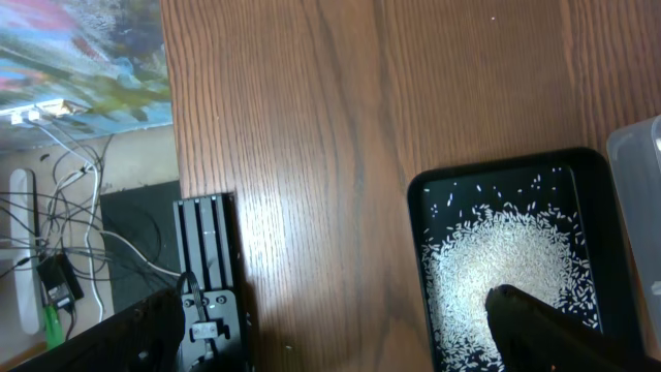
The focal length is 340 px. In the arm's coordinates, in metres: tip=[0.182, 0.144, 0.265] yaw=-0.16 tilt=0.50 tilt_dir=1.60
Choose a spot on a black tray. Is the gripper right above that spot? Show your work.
Black tray: at (572, 168)
Where the gripper would land: (357, 226)
Error right in the image ≈ 0.219 m
Error up in the image ≈ 0.064 m
Image right, in the arm's axes = (cos(yaw), sin(yaw)) = (cos(-0.16), sin(-0.16)) = (0.987, -0.159)
Image up, in the arm's axes = (-sin(yaw), cos(yaw)) = (0.159, 0.987)
Move = error right × image right + error up × image up = 0.219 × (0.987, -0.159) + 0.064 × (0.159, 0.987) = (0.226, 0.028) m
Goal = tip + move = (0.182, 0.144) + (0.226, 0.028) = (0.408, 0.172) m
Length of the move = √(0.226² + 0.028²) = 0.228 m
Lined up (within 0.02 m)? 0.228 ≥ 0.02, so no
